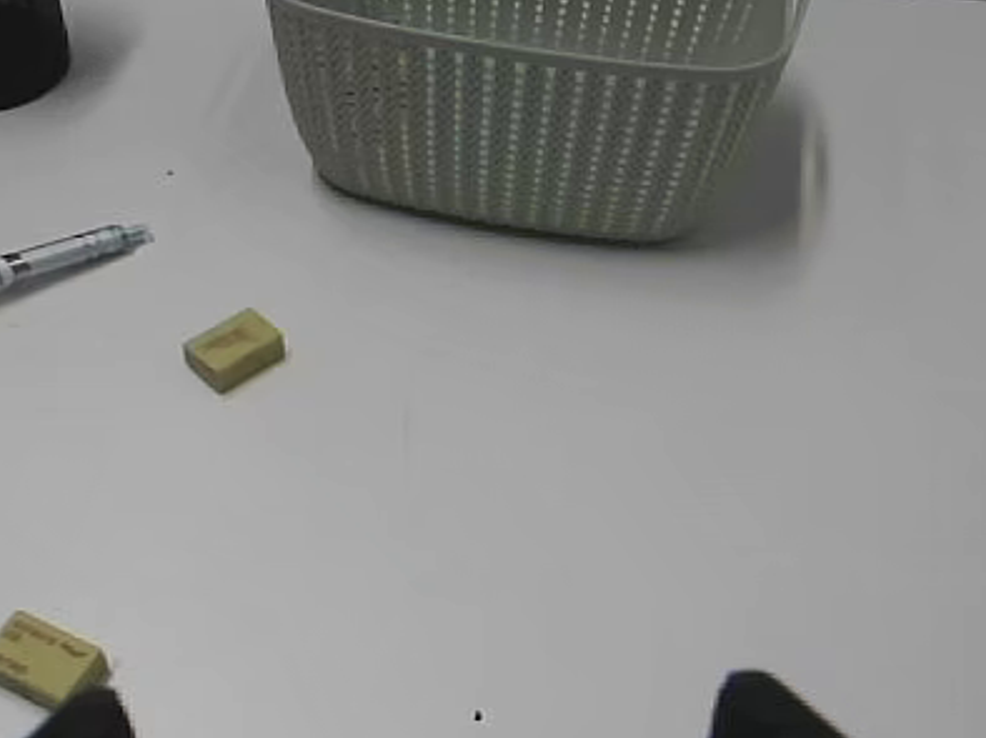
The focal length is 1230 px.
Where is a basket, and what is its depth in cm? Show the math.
Location: (581, 103)
Edges: (291, 105), (764, 105)
Apparent span = 764 - 291 = 473 px
Real span ≈ 18.4 cm
Depth = focal length × real span / apparent span = 1230 × 18.4 / 473 = 47.8 cm
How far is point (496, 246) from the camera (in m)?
0.510
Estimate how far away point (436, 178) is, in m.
0.496
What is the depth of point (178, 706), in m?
0.372
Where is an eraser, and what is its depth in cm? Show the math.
Location: (38, 661)
Edges: (28, 699), (60, 631)
Apparent span = √((60 - 28)² + (699 - 631)²) = 75 px
Real span ≈ 2.2 cm
Depth = focal length × real span / apparent span = 1230 × 2.2 / 75 = 36.1 cm
